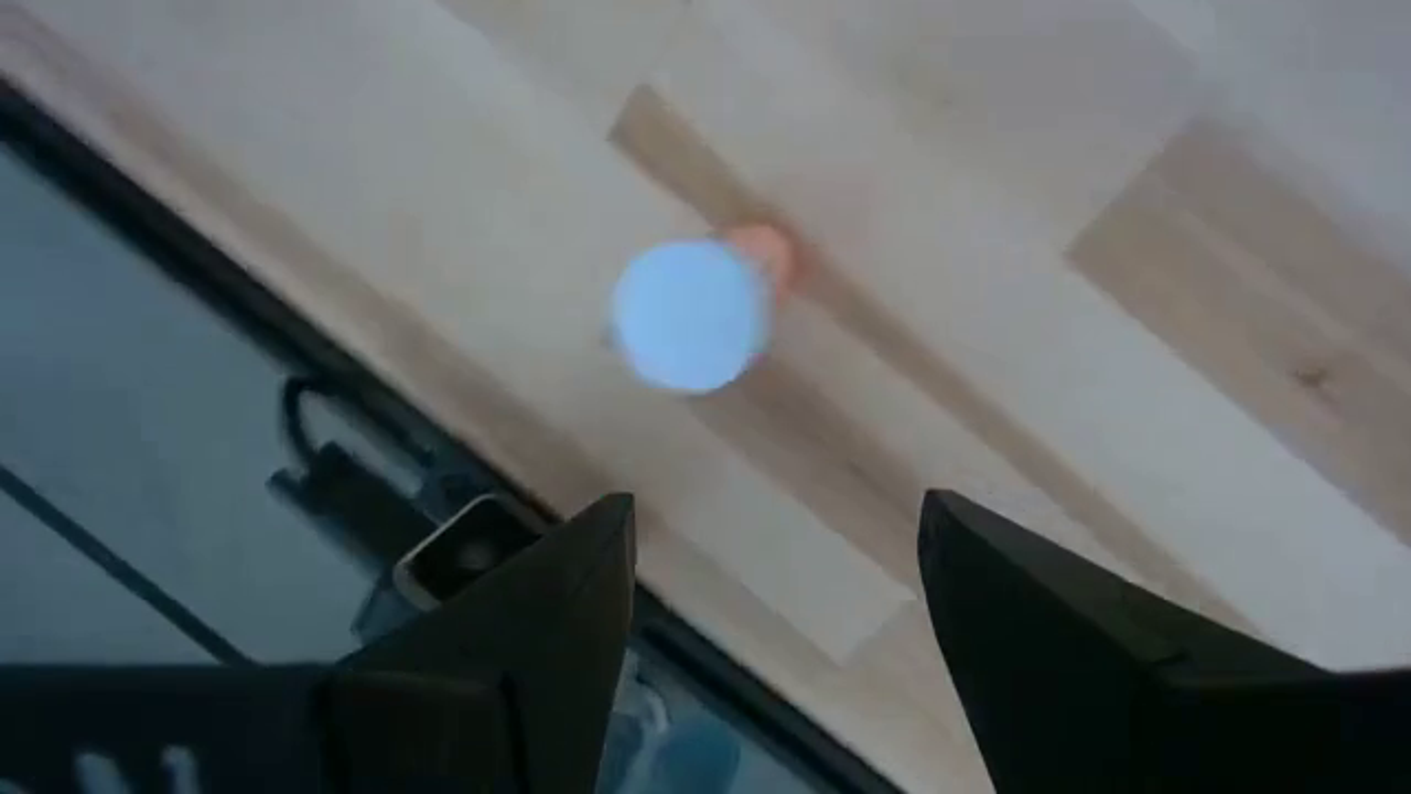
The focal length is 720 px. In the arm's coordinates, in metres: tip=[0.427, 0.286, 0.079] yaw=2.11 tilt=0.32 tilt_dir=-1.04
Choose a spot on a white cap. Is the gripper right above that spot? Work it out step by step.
White cap: at (693, 290)
Spot straight below the gripper: (849, 373)
Error right in the picture ≈ -0.019 m
Error up in the picture ≈ 0.030 m
Picture right, in the arm's axes = (cos(yaw), sin(yaw)) = (cos(2.11), sin(2.11)) = (-0.513, 0.858)
Picture up, in the arm's axes = (-sin(yaw), cos(yaw)) = (-0.858, -0.513)
Move = error right × picture right + error up × picture up = -0.019 × (-0.513, 0.858) + 0.030 × (-0.858, -0.513) = (-0.016, -0.032) m
New position = tip + move = (0.427, 0.286) + (-0.016, -0.032) = (0.411, 0.254) m
Distance to move = √((-0.016)² + (-0.032)²) = 0.036 m
Lined up (within 0.02 m)? 0.036 ≥ 0.02, so no
